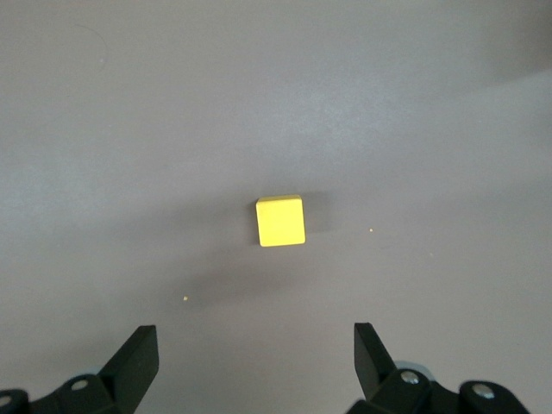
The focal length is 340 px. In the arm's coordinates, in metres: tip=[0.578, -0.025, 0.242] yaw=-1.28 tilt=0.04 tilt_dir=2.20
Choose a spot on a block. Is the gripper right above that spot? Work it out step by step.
Block: pixel (281, 221)
Spot straight below the gripper: (272, 240)
Gap right in the picture ≈ 0.010 m
Gap up in the picture ≈ 0.021 m
Picture right, in the arm's axes = (cos(yaw), sin(yaw)) = (cos(-1.28), sin(-1.28)) = (0.287, -0.958)
Picture up, in the arm's axes = (-sin(yaw), cos(yaw)) = (0.958, 0.287)
Move = gap right * picture right + gap up * picture up = 0.010 * (0.287, -0.958) + 0.021 * (0.958, 0.287) = (0.023, -0.004) m
New position = tip + move = (0.578, -0.025) + (0.023, -0.004) = (0.601, -0.029) m
Length of the move = sqrt(0.023^2 + (-0.004)^2) = 0.023 m
Lined up (within 0.02 m)? 0.023 >= 0.02, so no
